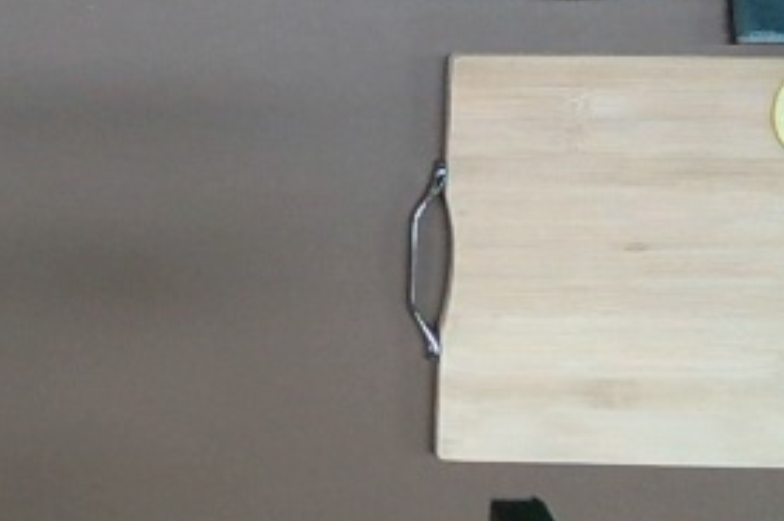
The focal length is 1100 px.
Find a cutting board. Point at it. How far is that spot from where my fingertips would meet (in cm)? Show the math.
Where the fingertips would meet: at (171, 519), depth ≈ 16.4 cm
Cutting board: at (661, 294), depth ≈ 61.5 cm
Forward = object depth − fingertip depth = 61.5 − 16.4 = 45.1 cm
Right of the fingertips ≈ 24.7 cm
Down from the fingertips ≈ 3.7 cm
Straight-line distance = √(forward² + right² + down²) = √(45.1² + 24.7² + 3.7²) = 51.6 cm
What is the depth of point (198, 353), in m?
0.639
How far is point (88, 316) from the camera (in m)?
0.639
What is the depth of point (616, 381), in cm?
62.4
